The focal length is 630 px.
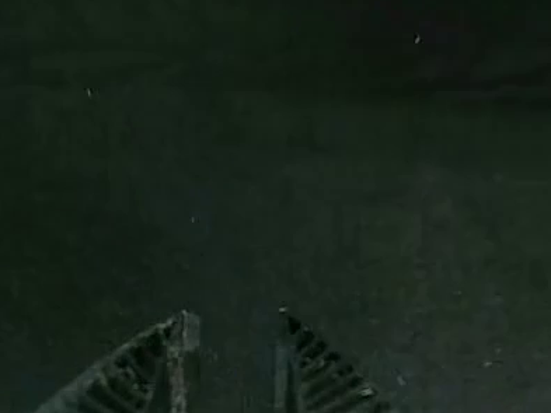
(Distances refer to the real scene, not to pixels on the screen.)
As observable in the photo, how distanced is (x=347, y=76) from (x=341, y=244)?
4.8cm

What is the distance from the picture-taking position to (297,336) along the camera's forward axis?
0.120 metres

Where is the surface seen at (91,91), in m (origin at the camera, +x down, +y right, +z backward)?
(-0.032, -0.051, -0.175)

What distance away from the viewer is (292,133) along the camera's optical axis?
17.9 centimetres

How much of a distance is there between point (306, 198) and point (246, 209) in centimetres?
1.7

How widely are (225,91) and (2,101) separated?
6.1 centimetres

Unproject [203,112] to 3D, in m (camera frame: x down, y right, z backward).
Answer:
(-0.026, -0.020, -0.177)

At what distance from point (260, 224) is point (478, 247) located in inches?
2.42

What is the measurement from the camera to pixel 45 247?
16.9 centimetres

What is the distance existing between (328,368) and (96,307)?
83mm

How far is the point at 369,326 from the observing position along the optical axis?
0.571ft

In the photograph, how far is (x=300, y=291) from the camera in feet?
0.570

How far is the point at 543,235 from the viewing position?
0.181 m

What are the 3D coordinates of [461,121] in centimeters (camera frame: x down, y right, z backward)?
(-2.4, 5.3, -18.3)

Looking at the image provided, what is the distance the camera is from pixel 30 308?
0.167 m

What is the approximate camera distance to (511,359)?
176mm

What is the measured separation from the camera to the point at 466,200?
0.592 ft

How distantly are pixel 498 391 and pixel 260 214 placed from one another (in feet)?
0.268
